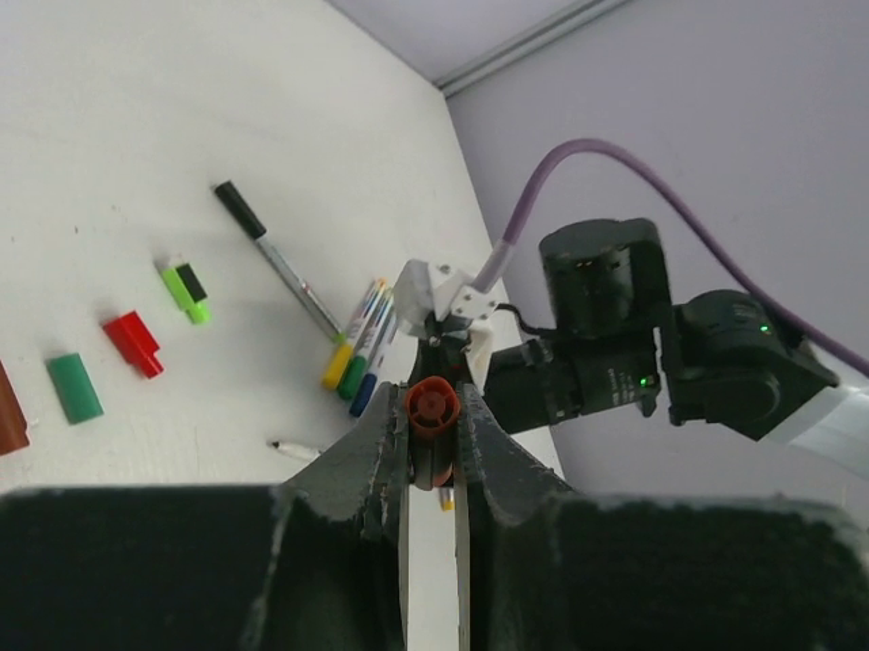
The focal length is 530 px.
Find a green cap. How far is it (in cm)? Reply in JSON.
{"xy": [68, 372], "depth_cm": 23.1}
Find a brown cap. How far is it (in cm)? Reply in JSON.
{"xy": [14, 426], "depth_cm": 20.5}
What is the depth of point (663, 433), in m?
0.783
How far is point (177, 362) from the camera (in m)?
0.287
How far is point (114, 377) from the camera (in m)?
0.255
